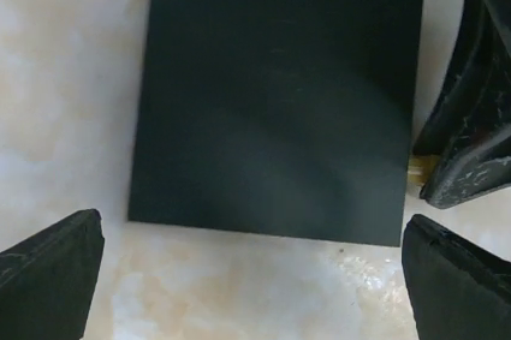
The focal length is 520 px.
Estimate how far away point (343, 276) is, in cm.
21.3
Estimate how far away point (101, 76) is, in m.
0.208
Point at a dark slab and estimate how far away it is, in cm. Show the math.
Pixel: (274, 131)
Edges: (148, 35), (415, 60)
Size in the image = √((415 − 148)² + (60 − 35)²) = 268 px
Real size ≈ 10.3 cm
Distance from the camera = focal length × real size ÷ size in the image = 520 × 10.3 ÷ 268 = 20.0 cm
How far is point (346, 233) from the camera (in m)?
0.198
